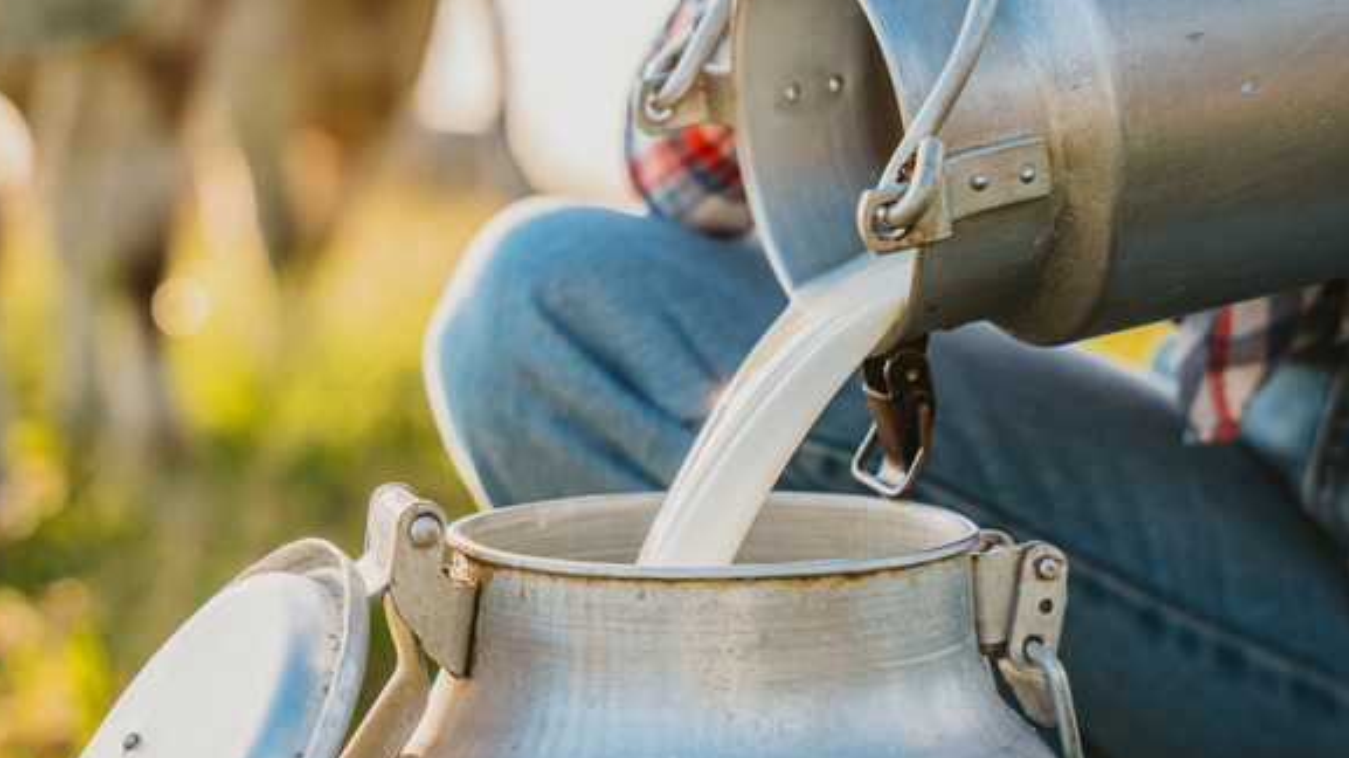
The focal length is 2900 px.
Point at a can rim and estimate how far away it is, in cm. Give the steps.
Position in the image: (644, 506)
Edge pixels: (447, 539), (976, 534)
Span in the image = sqrt((976 - 447)^2 + (539 - 534)^2) = 529 px
Physical span: about 19.6 cm
Distance = focal length * physical span / span in the image = 2900 * 19.6 / 529 = 107.4 cm
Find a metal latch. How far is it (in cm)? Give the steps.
Position in the image: (955, 190)
Edge pixels: (861, 228), (1048, 153)
Span in the image = sqrt((1048 - 861)^2 + (228 - 153)^2) = 201 px
Physical span: about 6.9 cm
Distance = focal length * physical span / span in the image = 2900 * 6.9 / 201 = 99.6 cm
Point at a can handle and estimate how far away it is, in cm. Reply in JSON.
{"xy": [955, 76], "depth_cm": 96.7}
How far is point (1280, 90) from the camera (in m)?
1.029
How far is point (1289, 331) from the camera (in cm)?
124.8
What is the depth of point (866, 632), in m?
0.966
